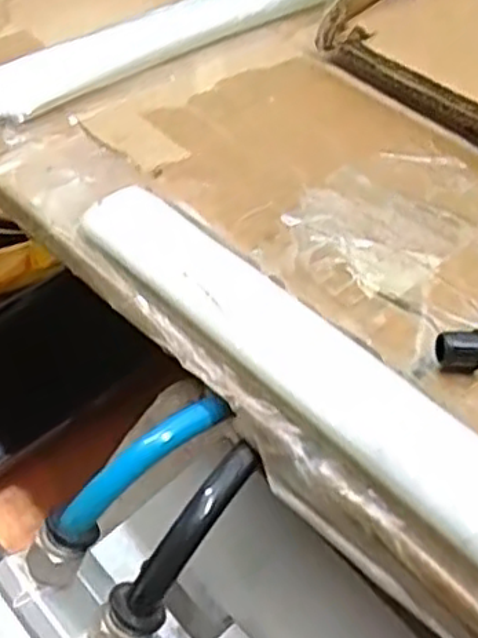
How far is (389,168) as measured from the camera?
0.294 m

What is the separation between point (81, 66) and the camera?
31.1 cm

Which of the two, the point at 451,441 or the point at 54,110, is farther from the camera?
the point at 54,110

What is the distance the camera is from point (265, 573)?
0.263 meters

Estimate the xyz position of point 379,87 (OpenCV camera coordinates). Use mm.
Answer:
(57, -94, 331)

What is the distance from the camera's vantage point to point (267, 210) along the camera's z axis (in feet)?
0.887

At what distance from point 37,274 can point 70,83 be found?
0.134 metres

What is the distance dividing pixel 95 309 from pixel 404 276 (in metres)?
0.250

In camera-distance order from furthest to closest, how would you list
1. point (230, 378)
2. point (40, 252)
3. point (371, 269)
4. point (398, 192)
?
point (40, 252) > point (398, 192) > point (371, 269) > point (230, 378)

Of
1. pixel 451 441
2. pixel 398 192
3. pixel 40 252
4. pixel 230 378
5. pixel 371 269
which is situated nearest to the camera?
pixel 451 441

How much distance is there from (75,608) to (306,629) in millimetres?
79

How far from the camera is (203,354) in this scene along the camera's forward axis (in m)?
0.223

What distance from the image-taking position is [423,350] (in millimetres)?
233

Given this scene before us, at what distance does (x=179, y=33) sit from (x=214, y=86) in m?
0.028

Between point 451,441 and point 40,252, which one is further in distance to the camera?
point 40,252

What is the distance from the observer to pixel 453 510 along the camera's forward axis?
7.26 inches

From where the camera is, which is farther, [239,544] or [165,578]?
[239,544]

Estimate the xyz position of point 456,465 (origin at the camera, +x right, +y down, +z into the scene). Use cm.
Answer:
(5.0, 3.4, 19.1)

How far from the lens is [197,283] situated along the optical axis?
0.744ft

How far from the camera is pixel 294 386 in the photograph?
0.205 metres

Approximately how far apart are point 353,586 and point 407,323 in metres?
0.085

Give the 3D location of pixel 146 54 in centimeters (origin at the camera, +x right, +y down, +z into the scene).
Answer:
(-3.7, -10.6, 32.2)
